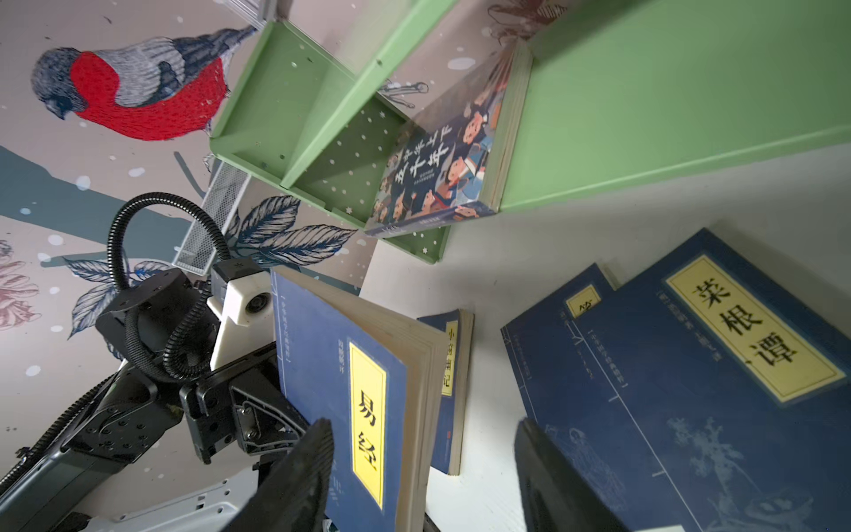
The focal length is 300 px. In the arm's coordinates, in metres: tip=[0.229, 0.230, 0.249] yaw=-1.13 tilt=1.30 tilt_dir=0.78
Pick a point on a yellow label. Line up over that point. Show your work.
Yellow label: pixel (740, 326)
Going straight down, the gripper lands at: (666, 474)
Gap right in the image ≈ 0.078 m
Gap up in the image ≈ 0.070 m
Image right, in the arm's axes = (cos(yaw), sin(yaw)) = (cos(-1.13), sin(-1.13)) = (0.427, -0.904)
Image up, in the arm's axes = (-sin(yaw), cos(yaw)) = (0.904, 0.427)
Move = gap right * image right + gap up * image up = 0.078 * (0.427, -0.904) + 0.070 * (0.904, 0.427) = (0.097, -0.041) m
Target = tip + move = (0.229, 0.230) + (0.097, -0.041) = (0.326, 0.189) m
Length of the move = sqrt(0.097^2 + (-0.041)^2) = 0.105 m
Lined up to begin with (within 0.02 m)? 0.105 >= 0.02, so no
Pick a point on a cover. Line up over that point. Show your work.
Cover: pixel (344, 379)
Going straight down, the gripper lands at: (666, 474)
Gap right in the image ≈ -0.076 m
Gap up in the image ≈ 0.037 m
Image right, in the arm's axes = (cos(yaw), sin(yaw)) = (cos(-1.13), sin(-1.13)) = (0.427, -0.904)
Image up, in the arm's axes = (-sin(yaw), cos(yaw)) = (0.904, 0.427)
Move = gap right * image right + gap up * image up = -0.076 * (0.427, -0.904) + 0.037 * (0.904, 0.427) = (0.001, 0.085) m
Target = tip + move = (0.229, 0.230) + (0.001, 0.085) = (0.230, 0.315) m
Length of the move = sqrt(0.001^2 + 0.085^2) = 0.085 m
Lined up to begin with (within 0.02 m)? 0.085 >= 0.02, so no
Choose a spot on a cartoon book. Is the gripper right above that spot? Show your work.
Cartoon book: pixel (447, 165)
Going straight down, the gripper lands at: (666, 474)
Gap right in the image ≈ -0.043 m
Gap up in the image ≈ 0.249 m
Image right, in the arm's axes = (cos(yaw), sin(yaw)) = (cos(-1.13), sin(-1.13)) = (0.427, -0.904)
Image up, in the arm's axes = (-sin(yaw), cos(yaw)) = (0.904, 0.427)
Move = gap right * image right + gap up * image up = -0.043 * (0.427, -0.904) + 0.249 * (0.904, 0.427) = (0.207, 0.145) m
Target = tip + move = (0.229, 0.230) + (0.207, 0.145) = (0.436, 0.375) m
Length of the move = sqrt(0.207^2 + 0.145^2) = 0.253 m
Lined up (within 0.02 m)? 0.253 >= 0.02, so no
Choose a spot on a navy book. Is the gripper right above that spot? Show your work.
Navy book: pixel (453, 322)
Going straight down, the gripper lands at: (666, 474)
Gap right in the image ≈ -0.181 m
Gap up in the image ≈ 0.181 m
Image right, in the arm's axes = (cos(yaw), sin(yaw)) = (cos(-1.13), sin(-1.13)) = (0.427, -0.904)
Image up, in the arm's axes = (-sin(yaw), cos(yaw)) = (0.904, 0.427)
Move = gap right * image right + gap up * image up = -0.181 * (0.427, -0.904) + 0.181 * (0.904, 0.427) = (0.086, 0.241) m
Target = tip + move = (0.229, 0.230) + (0.086, 0.241) = (0.315, 0.471) m
Length of the move = sqrt(0.086^2 + 0.241^2) = 0.256 m
Lined up (within 0.02 m)? 0.256 >= 0.02, so no
